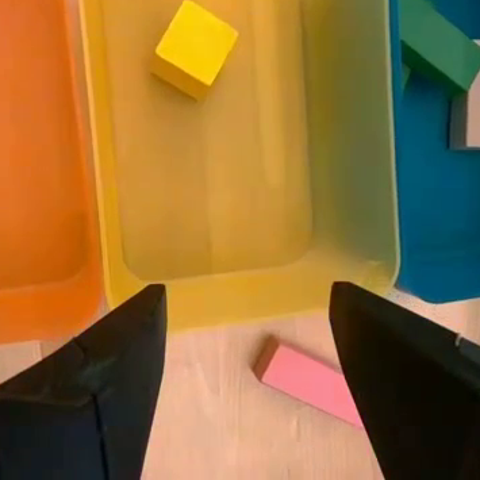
Is the target, the pink block at <290, 371>, left or right of where the fingers are? Reply in plain English.
Relative to my fingers, the pink block at <290, 371> is on my right.
Please estimate how far the pink block at <290, 371> lies ahead of the gripper tips along its pointing axis. I need it in cm. Reply in plain English.
In the gripper's forward direction, the gap from the tips to the pink block at <290, 371> measures 10.7 centimeters.
Which is closer to the hand's fingertips, the green block at <442, 54> or the small yellow cube at <199, 38>? Reply in plain English.
Considering the green block at <442, 54> and the small yellow cube at <199, 38>, the one nearest the gripper tips turns out to be the small yellow cube.
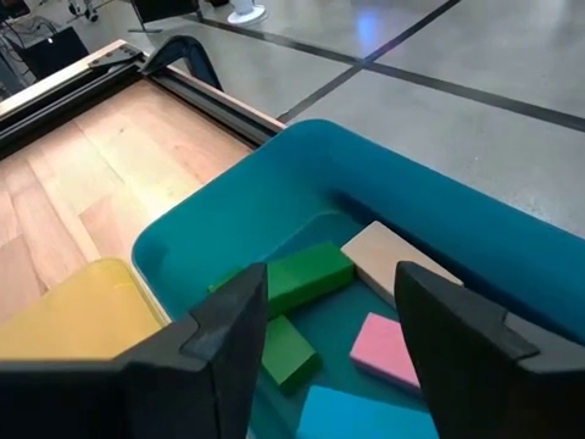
Please estimate how far the teal bin at <322, 183> lies ahead of the gripper tips along its pointing axis. I need it in cm. Reply in plain English.
In the gripper's forward direction, the gap from the tips to the teal bin at <322, 183> measures 14.8 centimeters.
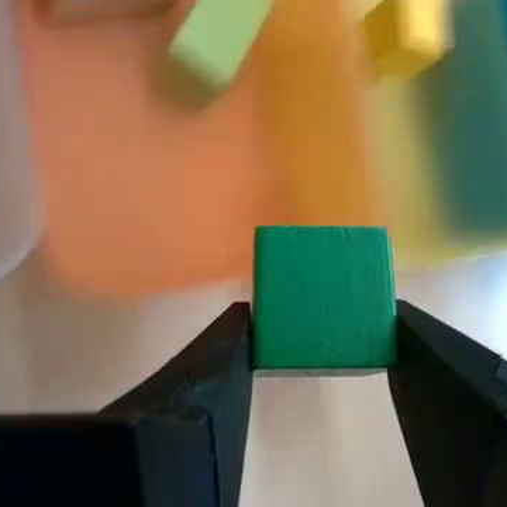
Please estimate how far the orange bin at <166, 175> lies ahead of the gripper tips along its pointing axis. I need it in cm. Reply in plain English.
In the gripper's forward direction, the gap from the tips to the orange bin at <166, 175> measures 11.5 centimeters.
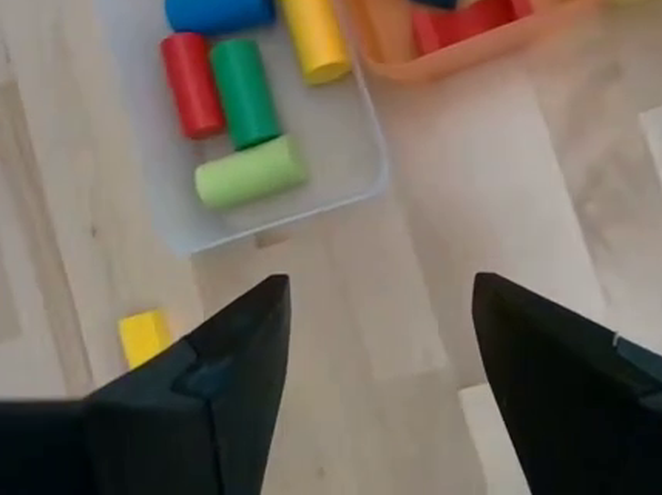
Please estimate how far the blue bar block at <218, 8> lies ahead of the gripper tips along its pointing axis. I need it in cm. Reply in plain English.
In the gripper's forward direction, the gap from the tips to the blue bar block at <218, 8> measures 22.1 centimeters.
